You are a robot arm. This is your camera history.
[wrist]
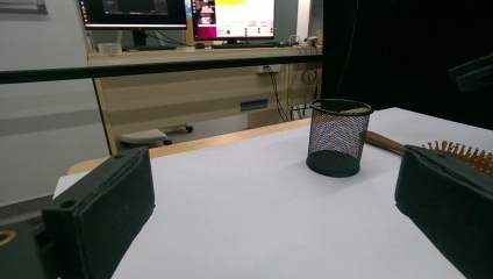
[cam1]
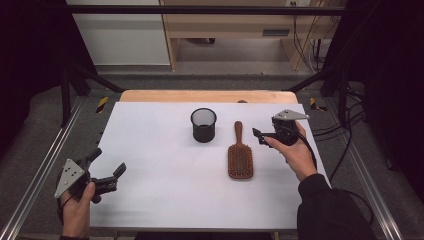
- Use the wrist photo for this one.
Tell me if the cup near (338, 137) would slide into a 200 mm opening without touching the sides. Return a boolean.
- True
